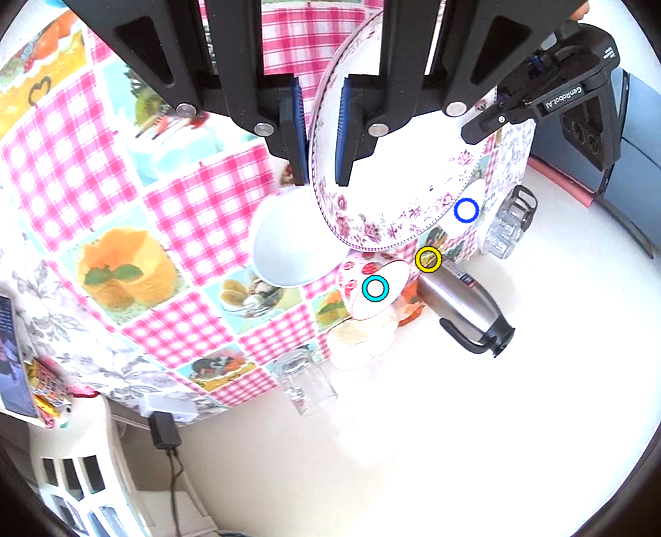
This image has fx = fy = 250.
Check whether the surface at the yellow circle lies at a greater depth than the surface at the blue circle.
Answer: Yes
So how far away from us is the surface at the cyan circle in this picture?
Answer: About 41.5 centimeters
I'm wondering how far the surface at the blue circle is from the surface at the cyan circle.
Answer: About 23.7 centimeters
